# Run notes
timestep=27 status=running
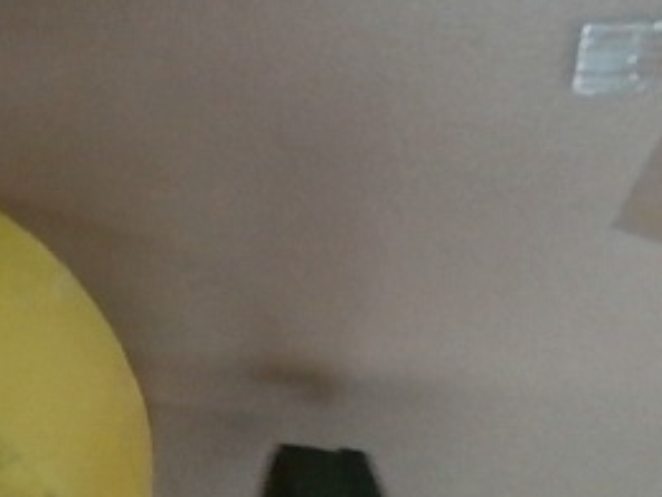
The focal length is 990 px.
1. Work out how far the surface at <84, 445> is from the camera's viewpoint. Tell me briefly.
I'd estimate 13.0 cm.
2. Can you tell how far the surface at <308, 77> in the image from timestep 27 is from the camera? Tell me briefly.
14.8 cm.
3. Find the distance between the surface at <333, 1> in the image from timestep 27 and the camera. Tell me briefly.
About 14.3 cm.
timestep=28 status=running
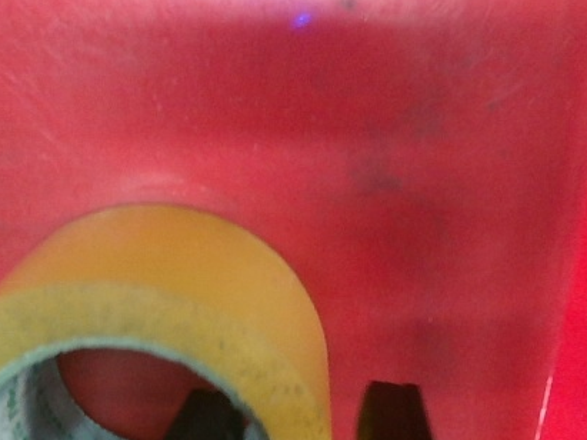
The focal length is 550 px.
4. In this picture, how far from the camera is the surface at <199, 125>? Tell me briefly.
Maybe 15.9 cm.
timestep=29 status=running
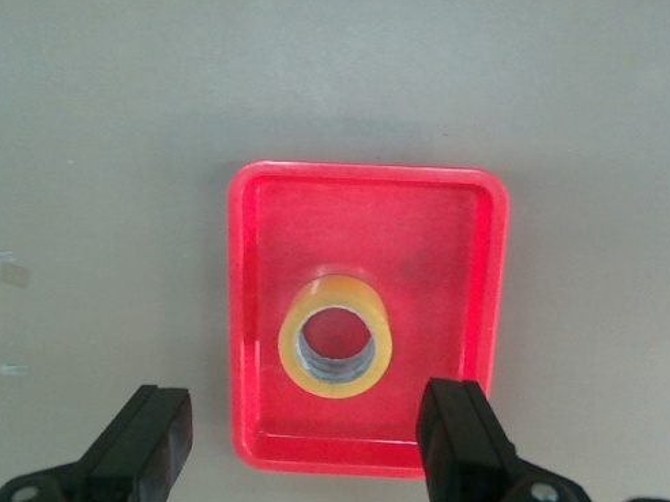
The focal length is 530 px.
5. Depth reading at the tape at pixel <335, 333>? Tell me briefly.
Roughly 56.4 cm.
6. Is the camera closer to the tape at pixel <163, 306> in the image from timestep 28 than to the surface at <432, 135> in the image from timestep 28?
Yes.
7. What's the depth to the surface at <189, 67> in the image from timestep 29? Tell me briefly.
Depth: 50.0 cm.
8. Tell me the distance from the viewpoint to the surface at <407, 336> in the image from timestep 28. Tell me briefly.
Close to 18.3 cm.
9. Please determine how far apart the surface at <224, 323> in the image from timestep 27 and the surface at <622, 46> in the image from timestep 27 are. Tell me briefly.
Around 7.5 cm, point to point.
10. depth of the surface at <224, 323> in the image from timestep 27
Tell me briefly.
Depth: 16.4 cm.
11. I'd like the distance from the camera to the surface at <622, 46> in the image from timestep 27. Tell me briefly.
About 15.4 cm.
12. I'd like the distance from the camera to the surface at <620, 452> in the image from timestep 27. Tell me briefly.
Depth: 18.8 cm.
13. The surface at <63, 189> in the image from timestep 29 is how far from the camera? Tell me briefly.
It's roughly 53.9 cm from the lens.
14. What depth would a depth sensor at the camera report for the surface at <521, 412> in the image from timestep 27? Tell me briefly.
Somewhere near 18.1 cm.
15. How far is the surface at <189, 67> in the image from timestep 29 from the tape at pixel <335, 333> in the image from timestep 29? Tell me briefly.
Estimated: 30.7 cm.
